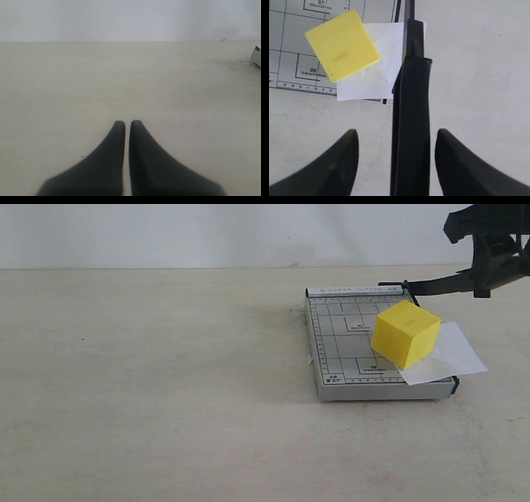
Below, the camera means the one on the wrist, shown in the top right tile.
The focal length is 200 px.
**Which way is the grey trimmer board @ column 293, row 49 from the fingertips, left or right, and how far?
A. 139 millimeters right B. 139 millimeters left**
B

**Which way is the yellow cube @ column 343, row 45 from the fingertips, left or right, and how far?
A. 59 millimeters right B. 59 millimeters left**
B

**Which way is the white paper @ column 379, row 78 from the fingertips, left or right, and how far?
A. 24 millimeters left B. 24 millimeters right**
A

